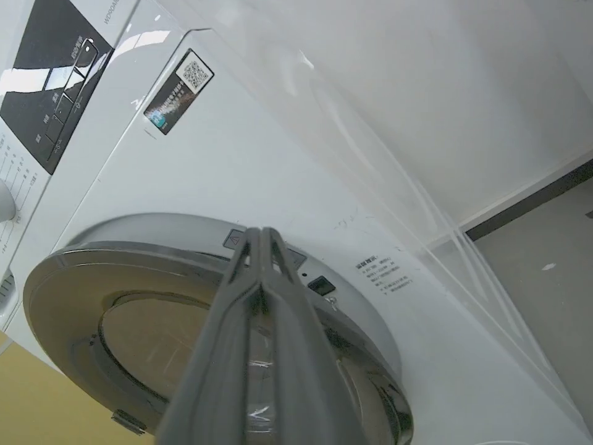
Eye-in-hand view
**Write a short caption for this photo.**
A grey gripper reaches towards the front of a white appliance, seen at a tilt.

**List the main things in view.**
washing machine, round door, control panel, QR code sticker, gripper, floor

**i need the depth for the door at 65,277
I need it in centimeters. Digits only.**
28.3

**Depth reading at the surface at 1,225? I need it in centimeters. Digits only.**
32.6

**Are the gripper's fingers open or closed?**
The gripper's fingers are closed, with their tips together.

